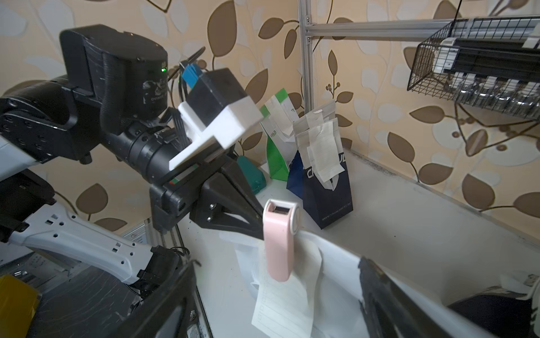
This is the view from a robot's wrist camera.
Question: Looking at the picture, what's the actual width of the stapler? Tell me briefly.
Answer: That'd be about 2.7 cm.

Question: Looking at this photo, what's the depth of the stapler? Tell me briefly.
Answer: Approximately 16.7 cm.

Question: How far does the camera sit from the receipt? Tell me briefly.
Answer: Somewhere near 21.3 cm.

